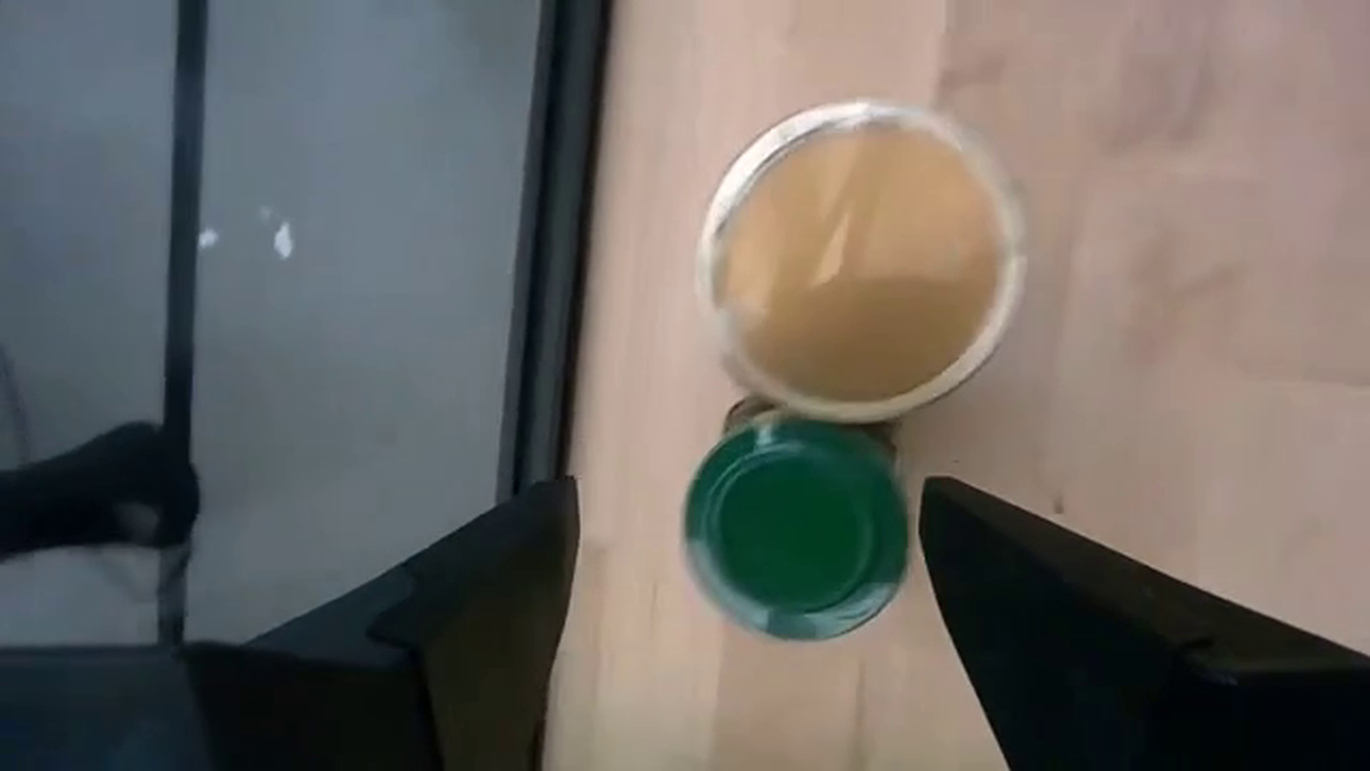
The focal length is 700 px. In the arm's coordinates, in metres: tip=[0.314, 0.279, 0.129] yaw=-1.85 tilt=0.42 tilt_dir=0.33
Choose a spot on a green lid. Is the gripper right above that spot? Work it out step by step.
Green lid: at (797, 517)
Spot straight below the gripper: (773, 492)
Gap right in the image ≈ 0.004 m
Gap up in the image ≈ -0.004 m
Image right, in the arm's axes = (cos(yaw), sin(yaw)) = (cos(-1.85), sin(-1.85)) = (-0.276, -0.961)
Image up, in the arm's axes = (-sin(yaw), cos(yaw)) = (0.961, -0.276)
Move = gap right × image right + gap up × image up = 0.004 × (-0.276, -0.961) + (-0.004) × (0.961, -0.276) = (-0.005, -0.003) m
New position = tip + move = (0.314, 0.279) + (-0.005, -0.003) = (0.309, 0.276) m
Distance to move = √((-0.005)² + (-0.003)²) = 0.006 m
Lined up (within 0.02 m)? 0.006 < 0.02, so yes
